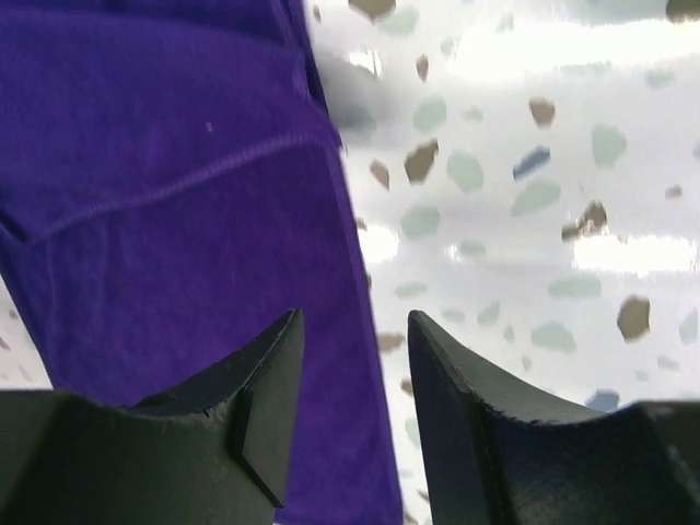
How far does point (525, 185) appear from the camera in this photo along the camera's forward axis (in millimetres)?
180

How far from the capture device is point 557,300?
0.192 metres

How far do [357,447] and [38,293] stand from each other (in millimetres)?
265

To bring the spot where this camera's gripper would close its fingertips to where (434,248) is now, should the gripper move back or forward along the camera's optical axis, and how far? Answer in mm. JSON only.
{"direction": "forward", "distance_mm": 55}

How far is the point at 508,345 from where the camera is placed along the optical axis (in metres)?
0.208

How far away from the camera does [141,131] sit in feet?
0.763

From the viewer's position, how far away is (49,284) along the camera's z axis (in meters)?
0.313

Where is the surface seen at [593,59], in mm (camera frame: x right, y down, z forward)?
(87, -77, 157)

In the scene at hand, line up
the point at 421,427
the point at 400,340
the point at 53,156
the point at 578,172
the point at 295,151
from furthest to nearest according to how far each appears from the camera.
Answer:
the point at 53,156 > the point at 400,340 > the point at 295,151 > the point at 578,172 > the point at 421,427

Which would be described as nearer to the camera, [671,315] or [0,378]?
[671,315]

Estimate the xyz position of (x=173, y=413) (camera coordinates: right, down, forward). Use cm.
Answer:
(-2.7, 2.1, 6.1)

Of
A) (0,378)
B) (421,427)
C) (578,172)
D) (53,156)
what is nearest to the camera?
(421,427)

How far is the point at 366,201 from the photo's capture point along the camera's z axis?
0.681ft

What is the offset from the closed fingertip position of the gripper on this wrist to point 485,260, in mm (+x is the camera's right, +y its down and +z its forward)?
(59, -22, 48)

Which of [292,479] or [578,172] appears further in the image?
[292,479]

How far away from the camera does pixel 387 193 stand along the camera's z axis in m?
0.202

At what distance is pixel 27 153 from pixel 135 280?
103mm

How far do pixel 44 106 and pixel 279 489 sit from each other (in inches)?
10.48

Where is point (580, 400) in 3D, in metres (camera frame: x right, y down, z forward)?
(0.106, 0.063, 0.205)

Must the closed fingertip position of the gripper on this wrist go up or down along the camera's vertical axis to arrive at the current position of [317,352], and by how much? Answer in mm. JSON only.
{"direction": "down", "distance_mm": 30}

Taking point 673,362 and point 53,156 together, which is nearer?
point 673,362

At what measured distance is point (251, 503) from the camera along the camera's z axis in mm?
79

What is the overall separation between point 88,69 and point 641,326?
30.3 centimetres

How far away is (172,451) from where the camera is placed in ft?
0.159

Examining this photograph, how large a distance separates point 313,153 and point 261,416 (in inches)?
5.76

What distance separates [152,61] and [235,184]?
7.0 cm

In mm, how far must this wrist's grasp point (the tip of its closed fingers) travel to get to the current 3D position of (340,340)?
92
